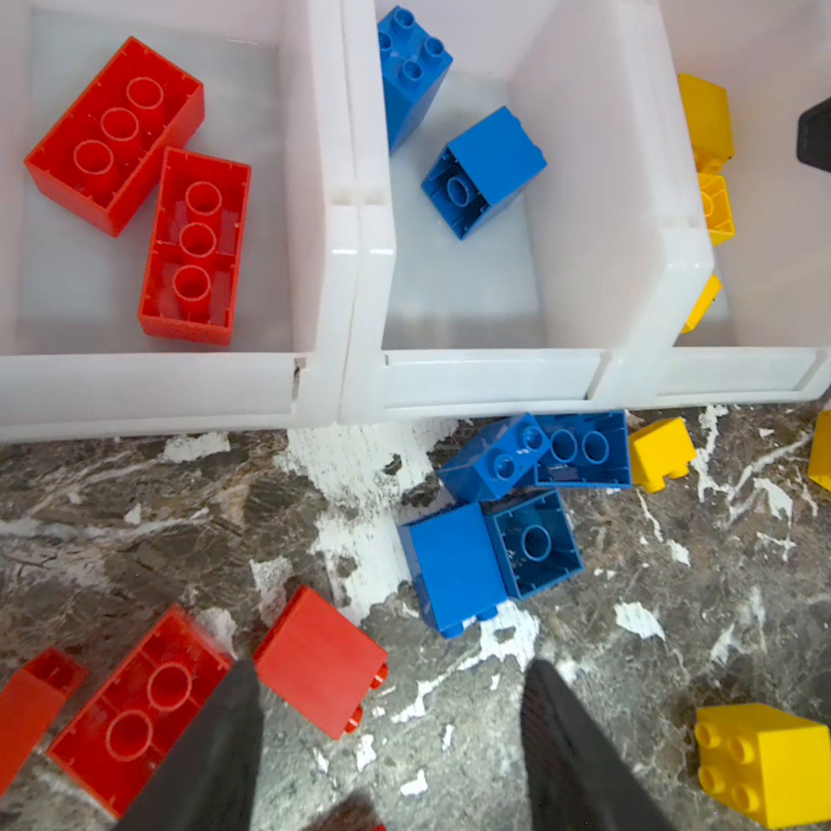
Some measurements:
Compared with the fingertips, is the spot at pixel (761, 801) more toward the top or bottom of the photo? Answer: bottom
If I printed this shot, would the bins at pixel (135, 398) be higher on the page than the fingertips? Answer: yes
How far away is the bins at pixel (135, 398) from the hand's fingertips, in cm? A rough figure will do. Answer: 12 centimetres
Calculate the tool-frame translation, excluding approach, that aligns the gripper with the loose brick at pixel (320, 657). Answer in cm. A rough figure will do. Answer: left 2 centimetres and down 8 centimetres
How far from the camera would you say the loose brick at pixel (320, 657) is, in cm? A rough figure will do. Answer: 19 centimetres
